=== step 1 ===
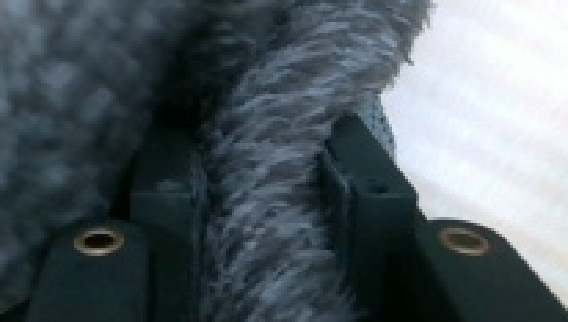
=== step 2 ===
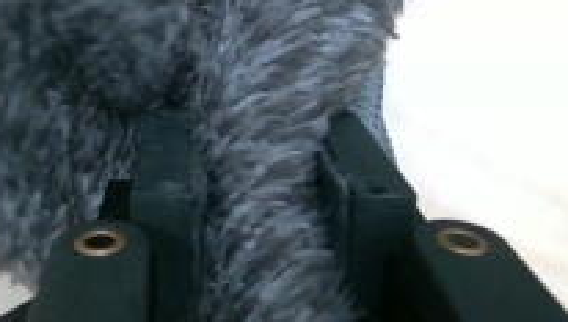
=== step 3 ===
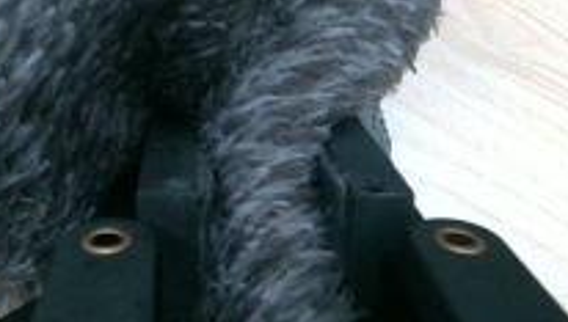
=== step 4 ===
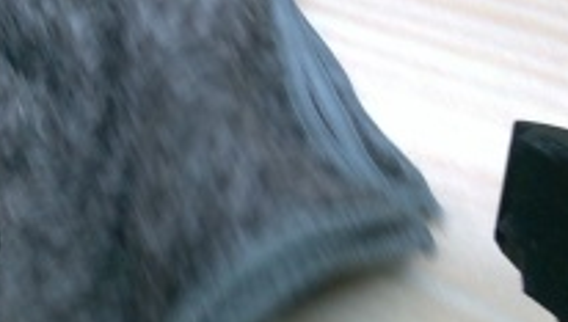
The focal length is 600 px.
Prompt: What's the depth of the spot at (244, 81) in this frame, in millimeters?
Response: about 157 mm

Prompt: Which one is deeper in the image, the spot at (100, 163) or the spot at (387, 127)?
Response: the spot at (387, 127)

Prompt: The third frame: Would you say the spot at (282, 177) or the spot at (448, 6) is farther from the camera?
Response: the spot at (448, 6)

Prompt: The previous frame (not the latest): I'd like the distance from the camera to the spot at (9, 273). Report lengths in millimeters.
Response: about 89 mm

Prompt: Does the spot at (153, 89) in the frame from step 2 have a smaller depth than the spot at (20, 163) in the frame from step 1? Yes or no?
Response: no

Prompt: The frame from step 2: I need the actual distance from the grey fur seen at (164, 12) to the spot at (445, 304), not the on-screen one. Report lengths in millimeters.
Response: about 61 mm

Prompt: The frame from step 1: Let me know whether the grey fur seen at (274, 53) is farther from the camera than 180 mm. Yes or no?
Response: no

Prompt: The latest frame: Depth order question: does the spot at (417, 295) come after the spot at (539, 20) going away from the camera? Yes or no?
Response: no

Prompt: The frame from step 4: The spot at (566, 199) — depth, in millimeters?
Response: about 88 mm

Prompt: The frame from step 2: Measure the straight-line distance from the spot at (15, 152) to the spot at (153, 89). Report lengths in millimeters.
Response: about 31 mm

